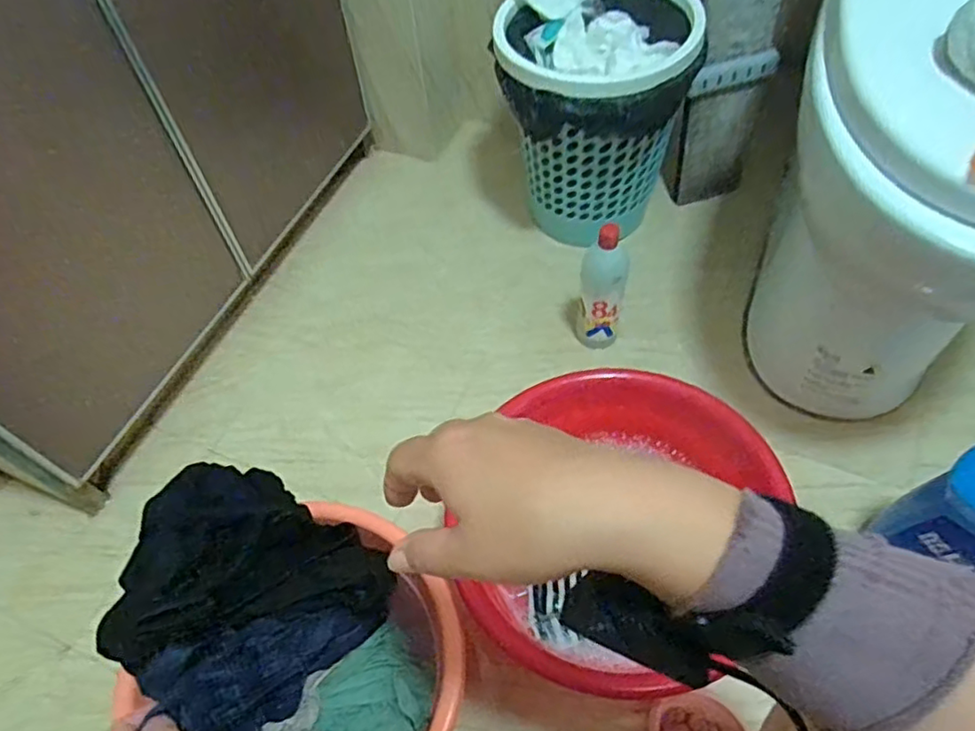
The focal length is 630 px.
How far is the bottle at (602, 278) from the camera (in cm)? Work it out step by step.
Endpoints: (610, 223), (595, 348)
True size ~ 17.0 cm
Apparent size = sqrt((610 - 595)**2 + (348 - 223)**2) = 126 px
Distance from the camera = focal length * true size / apparent size = 630 * 17.0 / 126 = 85.0 cm
